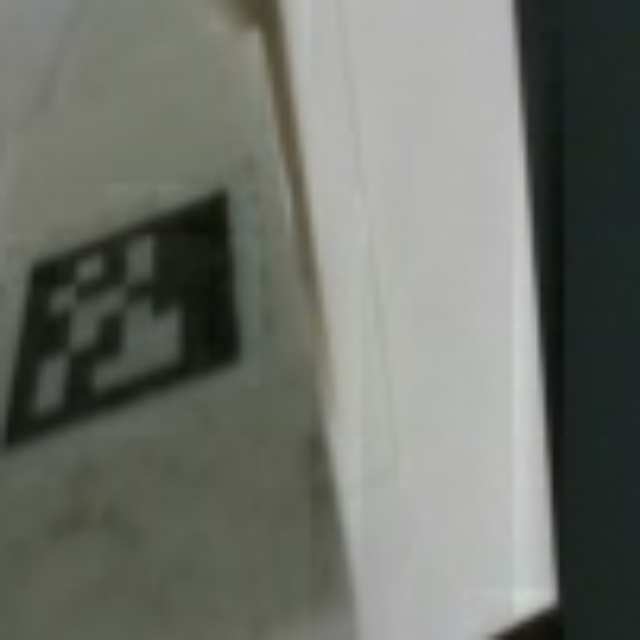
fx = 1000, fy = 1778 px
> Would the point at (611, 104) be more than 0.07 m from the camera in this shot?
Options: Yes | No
Yes
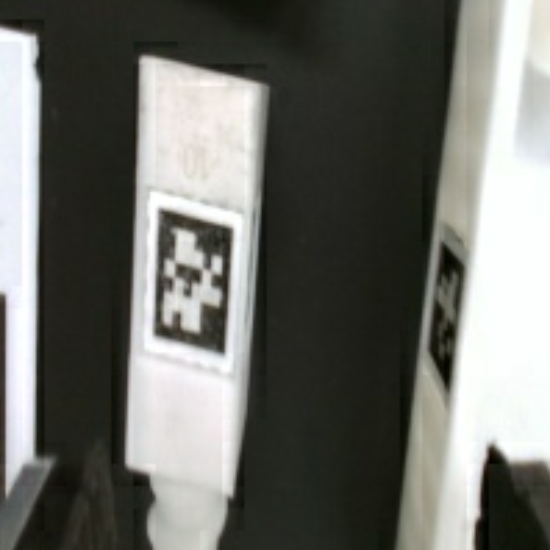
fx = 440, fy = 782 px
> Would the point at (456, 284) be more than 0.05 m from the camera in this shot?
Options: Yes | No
Yes
